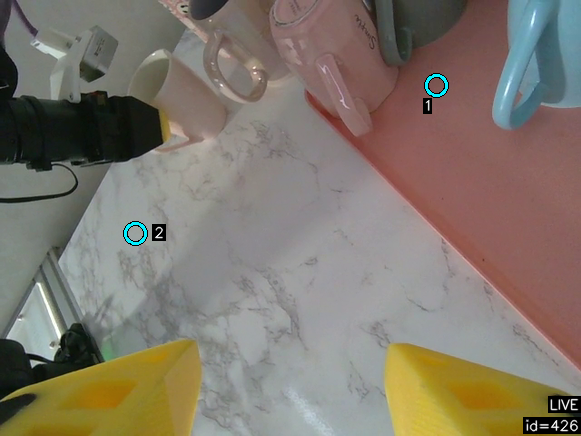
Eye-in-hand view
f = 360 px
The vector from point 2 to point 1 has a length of 43.4 centimetres.
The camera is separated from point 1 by 30.9 centimetres.
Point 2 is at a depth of 52.1 centimetres.
